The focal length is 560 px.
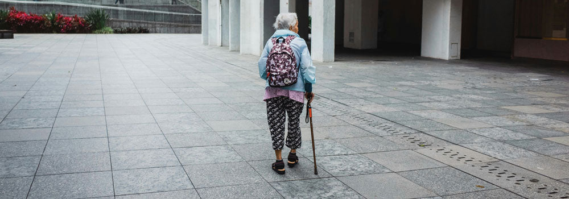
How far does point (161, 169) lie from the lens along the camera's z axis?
520 cm

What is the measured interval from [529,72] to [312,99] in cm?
1117

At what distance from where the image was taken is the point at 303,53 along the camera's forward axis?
16.4 ft

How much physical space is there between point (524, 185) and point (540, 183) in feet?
0.55

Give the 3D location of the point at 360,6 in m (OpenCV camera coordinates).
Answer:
(3.34, -4.09, 24.47)

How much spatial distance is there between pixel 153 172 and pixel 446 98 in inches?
248

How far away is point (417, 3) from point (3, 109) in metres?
23.0

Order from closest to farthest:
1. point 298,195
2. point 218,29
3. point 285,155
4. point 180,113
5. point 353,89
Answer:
point 298,195
point 285,155
point 180,113
point 353,89
point 218,29

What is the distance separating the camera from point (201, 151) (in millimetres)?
5902

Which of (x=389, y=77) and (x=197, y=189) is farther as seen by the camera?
(x=389, y=77)

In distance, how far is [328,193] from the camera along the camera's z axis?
458 cm

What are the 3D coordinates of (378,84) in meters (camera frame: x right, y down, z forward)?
(2.00, -0.32, 11.86)

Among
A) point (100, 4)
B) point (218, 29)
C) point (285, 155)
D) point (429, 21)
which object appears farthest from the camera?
point (100, 4)

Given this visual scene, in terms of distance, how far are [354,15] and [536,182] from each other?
68.3 feet

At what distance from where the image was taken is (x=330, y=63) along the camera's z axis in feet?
56.1

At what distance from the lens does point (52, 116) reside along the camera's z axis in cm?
782

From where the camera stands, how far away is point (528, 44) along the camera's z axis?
19.0 metres

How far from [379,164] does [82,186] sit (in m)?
2.75

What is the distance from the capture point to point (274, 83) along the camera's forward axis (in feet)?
16.1

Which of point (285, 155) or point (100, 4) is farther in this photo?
point (100, 4)

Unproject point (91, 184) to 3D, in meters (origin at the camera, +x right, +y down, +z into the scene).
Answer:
(-1.63, 0.72, 4.71)

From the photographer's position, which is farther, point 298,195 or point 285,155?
point 285,155

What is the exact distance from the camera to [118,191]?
179 inches
